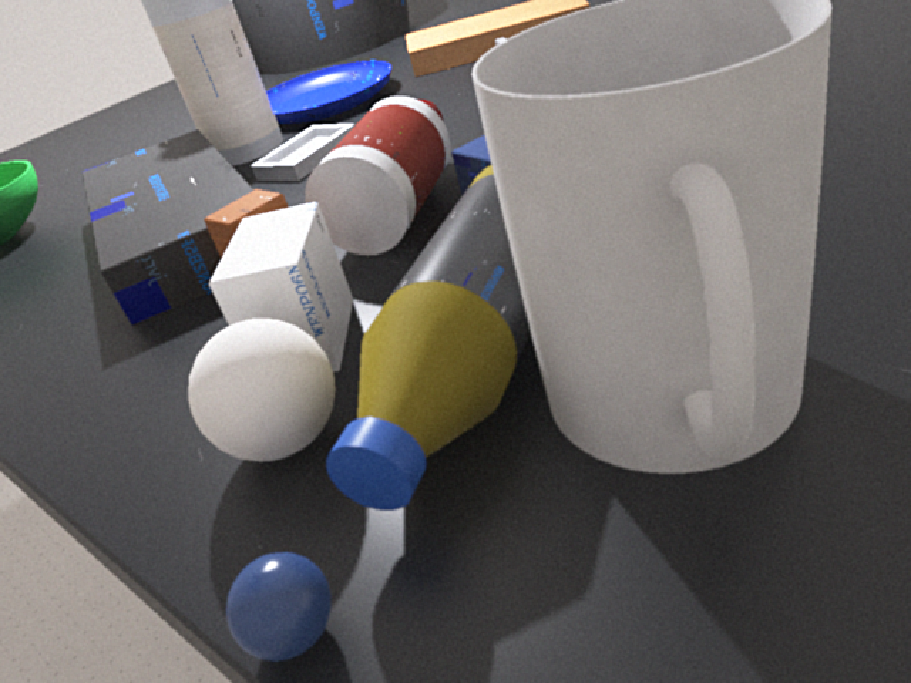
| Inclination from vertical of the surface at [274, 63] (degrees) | 11 |
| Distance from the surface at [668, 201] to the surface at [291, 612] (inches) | 6.0 |
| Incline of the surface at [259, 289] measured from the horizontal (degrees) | 90 |
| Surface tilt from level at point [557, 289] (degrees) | 89 |
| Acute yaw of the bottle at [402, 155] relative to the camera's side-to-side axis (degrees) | 76 |
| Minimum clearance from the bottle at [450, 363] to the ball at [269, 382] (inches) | 0.6 |
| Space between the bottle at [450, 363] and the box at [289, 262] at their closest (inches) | 1.5 |
